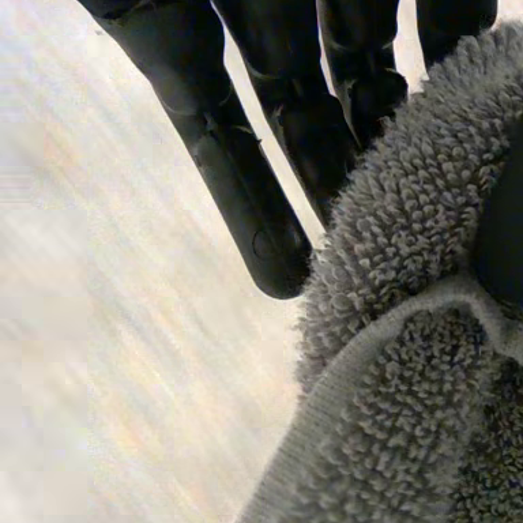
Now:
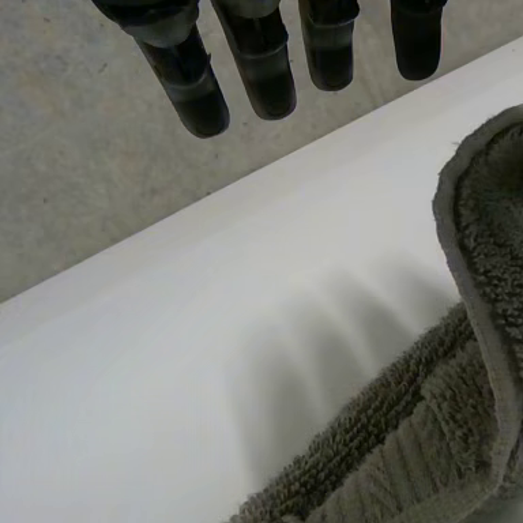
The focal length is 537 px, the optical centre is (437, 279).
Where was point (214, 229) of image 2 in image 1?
out of view
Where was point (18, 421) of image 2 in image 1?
out of view
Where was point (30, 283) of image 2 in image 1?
out of view
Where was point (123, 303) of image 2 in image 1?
out of view
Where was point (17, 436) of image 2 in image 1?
out of view
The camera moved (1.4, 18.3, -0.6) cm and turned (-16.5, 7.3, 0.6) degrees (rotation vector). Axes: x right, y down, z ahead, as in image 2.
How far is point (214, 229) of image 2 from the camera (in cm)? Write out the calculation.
Match in image 1: out of view, so can't triangulate
Estimated depth ≈ 45.5 cm
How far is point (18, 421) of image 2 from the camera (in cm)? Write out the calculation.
Match in image 1: out of view, so can't triangulate
Estimated depth ≈ 29.0 cm
